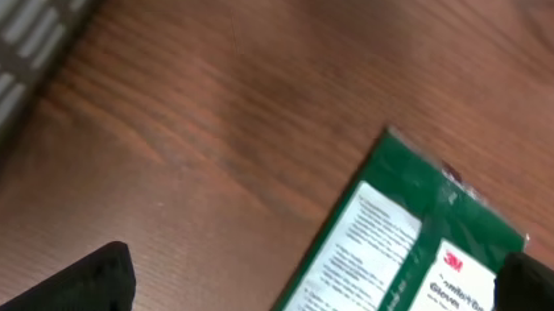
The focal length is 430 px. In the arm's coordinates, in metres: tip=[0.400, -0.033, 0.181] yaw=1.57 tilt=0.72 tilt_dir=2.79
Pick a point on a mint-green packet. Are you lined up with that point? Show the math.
Mint-green packet: pixel (355, 281)
Where the gripper would land, going straight down: (231, 236)
Gap right in the picture ≈ 0.077 m
Gap up in the picture ≈ -0.027 m
Picture right, in the arm's axes = (cos(yaw), sin(yaw)) = (cos(1.57), sin(1.57)) = (0.001, 1.000)
Picture up, in the arm's axes = (-sin(yaw), cos(yaw)) = (-1.000, 0.001)
Move = gap right · picture right + gap up · picture up = 0.077 · (0.001, 1.000) + (-0.027) · (-1.000, 0.001) = (0.027, 0.077) m
New position = tip + move = (0.400, -0.033) + (0.027, 0.077) = (0.427, 0.044) m
Distance to move = √(0.027² + 0.077²) = 0.082 m
Lined up (within 0.02 m)? 0.082 ≥ 0.02, so no
